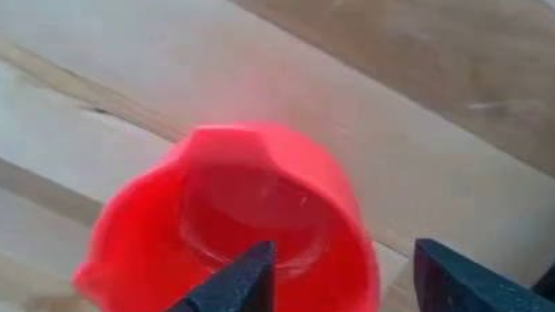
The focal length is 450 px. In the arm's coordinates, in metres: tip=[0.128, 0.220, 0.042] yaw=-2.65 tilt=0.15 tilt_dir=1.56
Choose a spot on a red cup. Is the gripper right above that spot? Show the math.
Red cup: at (246, 186)
Where the gripper would land: (349, 159)
Error right in the image ≈ -0.037 m
Error up in the image ≈ -0.010 m
Image right, in the arm's axes = (cos(yaw), sin(yaw)) = (cos(-2.65), sin(-2.65)) = (-0.882, -0.472)
Image up, in the arm's axes = (-sin(yaw), cos(yaw)) = (0.472, -0.882)
Move = error right · image right + error up · image up = -0.037 · (-0.882, -0.472) + (-0.010) · (0.472, -0.882) = (0.028, 0.026) m
New position = tip + move = (0.128, 0.220) + (0.028, 0.026) = (0.156, 0.246) m
Distance to move = √(0.028² + 0.026²) = 0.038 m
Lined up (within 0.02 m)? 0.038 ≥ 0.02, so no
